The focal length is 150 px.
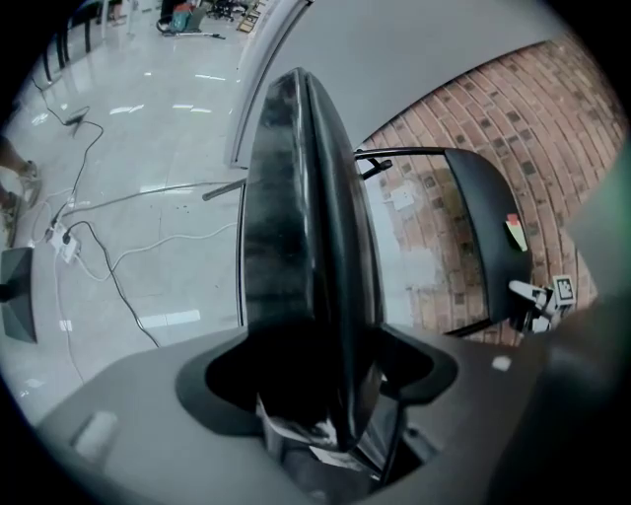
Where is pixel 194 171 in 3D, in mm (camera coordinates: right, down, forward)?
(-533, -350, 481)

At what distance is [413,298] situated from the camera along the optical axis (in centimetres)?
53.5

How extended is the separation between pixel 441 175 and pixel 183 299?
100.9 cm

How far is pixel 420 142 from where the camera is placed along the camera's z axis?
437 mm

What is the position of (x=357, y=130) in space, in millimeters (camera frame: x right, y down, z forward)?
(163, -518, 518)

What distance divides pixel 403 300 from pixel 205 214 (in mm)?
880

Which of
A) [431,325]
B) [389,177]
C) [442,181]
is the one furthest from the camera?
[389,177]

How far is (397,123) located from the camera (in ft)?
1.59

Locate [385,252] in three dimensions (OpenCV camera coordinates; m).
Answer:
(0.293, 0.002, 0.619)

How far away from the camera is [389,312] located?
0.61m

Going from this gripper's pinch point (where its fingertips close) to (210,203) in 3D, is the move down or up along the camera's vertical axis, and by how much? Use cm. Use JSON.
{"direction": "up", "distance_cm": 25.1}

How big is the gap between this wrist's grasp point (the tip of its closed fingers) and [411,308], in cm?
60.0

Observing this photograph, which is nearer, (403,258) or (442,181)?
(442,181)

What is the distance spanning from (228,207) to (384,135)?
76.2cm

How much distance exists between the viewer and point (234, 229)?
544 millimetres

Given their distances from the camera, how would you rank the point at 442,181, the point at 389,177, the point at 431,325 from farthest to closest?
the point at 389,177 > the point at 431,325 > the point at 442,181

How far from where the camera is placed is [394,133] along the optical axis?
0.51 m

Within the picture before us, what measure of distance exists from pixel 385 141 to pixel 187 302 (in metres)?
1.03

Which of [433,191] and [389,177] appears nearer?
[433,191]

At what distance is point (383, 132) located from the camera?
0.55 m

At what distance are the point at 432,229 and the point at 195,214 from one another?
2.927 feet

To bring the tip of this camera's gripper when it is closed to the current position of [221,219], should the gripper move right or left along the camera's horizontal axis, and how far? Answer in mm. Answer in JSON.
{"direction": "left", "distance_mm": 395}

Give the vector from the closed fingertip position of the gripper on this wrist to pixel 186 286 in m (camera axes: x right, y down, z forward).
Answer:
(-0.474, 0.067, 0.307)

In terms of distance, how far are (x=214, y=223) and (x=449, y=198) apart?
2.843 feet

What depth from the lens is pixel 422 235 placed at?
49.5 cm

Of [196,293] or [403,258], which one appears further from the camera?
[403,258]

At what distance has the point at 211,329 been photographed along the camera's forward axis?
42.8cm
